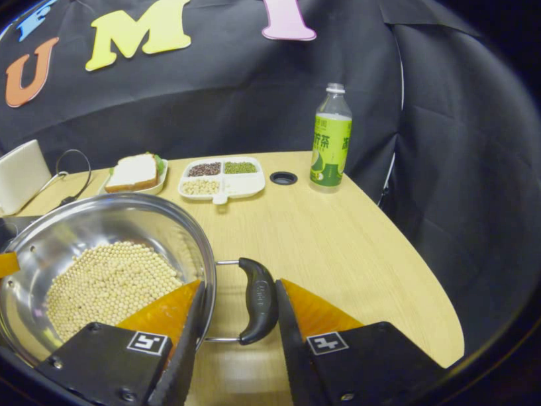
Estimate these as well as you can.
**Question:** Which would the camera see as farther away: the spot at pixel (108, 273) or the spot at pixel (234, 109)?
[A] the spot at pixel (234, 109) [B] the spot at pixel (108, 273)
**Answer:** A

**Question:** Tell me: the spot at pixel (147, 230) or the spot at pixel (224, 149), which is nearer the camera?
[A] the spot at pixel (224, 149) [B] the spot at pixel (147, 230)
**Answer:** B

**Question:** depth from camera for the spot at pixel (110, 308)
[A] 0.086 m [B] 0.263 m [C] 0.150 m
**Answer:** C

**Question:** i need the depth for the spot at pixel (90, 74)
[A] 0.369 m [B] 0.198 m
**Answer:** A

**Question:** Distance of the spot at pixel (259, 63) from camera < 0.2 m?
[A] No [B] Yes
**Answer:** A

